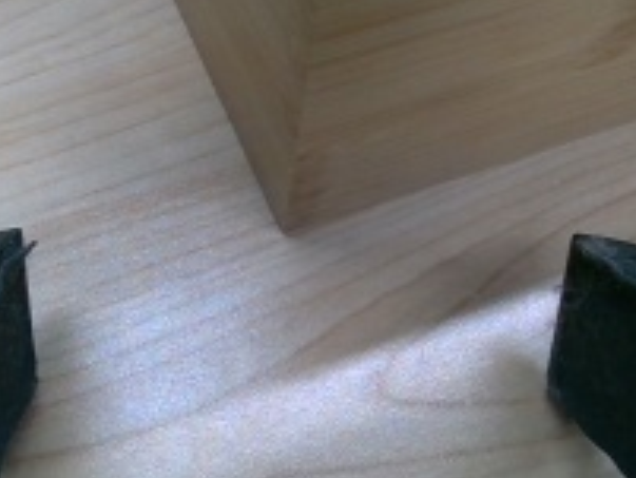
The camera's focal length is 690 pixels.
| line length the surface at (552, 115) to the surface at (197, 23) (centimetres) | 6 |
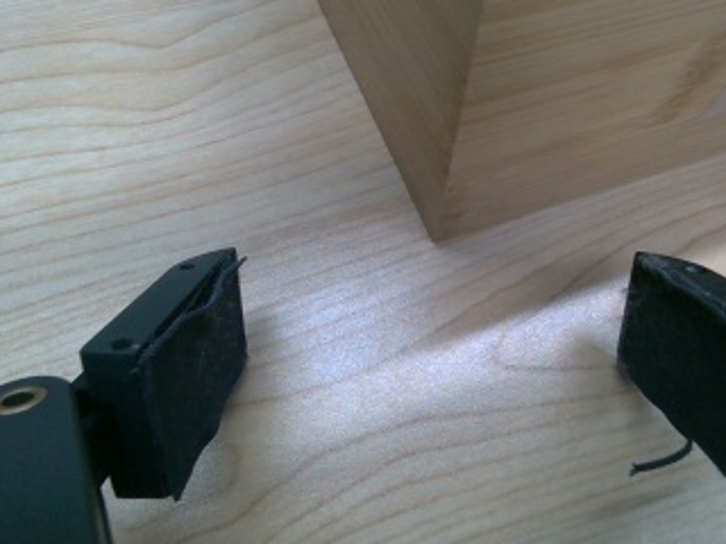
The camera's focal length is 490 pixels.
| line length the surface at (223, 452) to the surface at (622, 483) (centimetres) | 8 |
